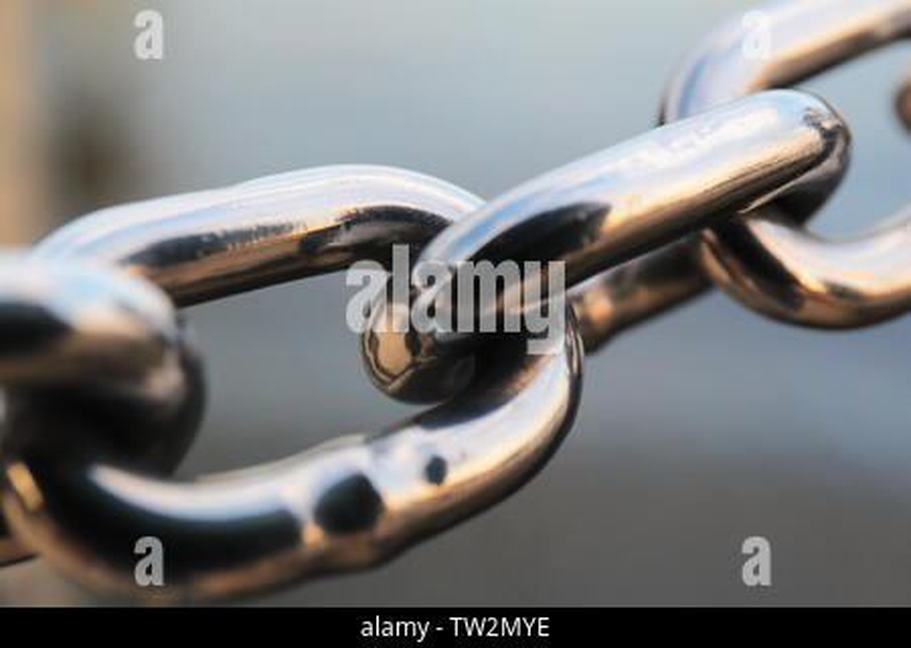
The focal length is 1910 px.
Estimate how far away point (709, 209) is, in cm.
16.6
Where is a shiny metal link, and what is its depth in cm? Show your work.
Position in the image: (624, 221)
Opposite edges: (365, 359), (831, 112)
Size in the image = sqrt((831 - 365)**2 + (359 - 112)**2) = 527 px
Physical size ~ 4.5 cm
Depth = focal length * physical size / size in the image = 1910 * 4.5 / 527 = 16.3 cm
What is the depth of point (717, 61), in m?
0.19
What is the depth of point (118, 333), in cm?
13.7
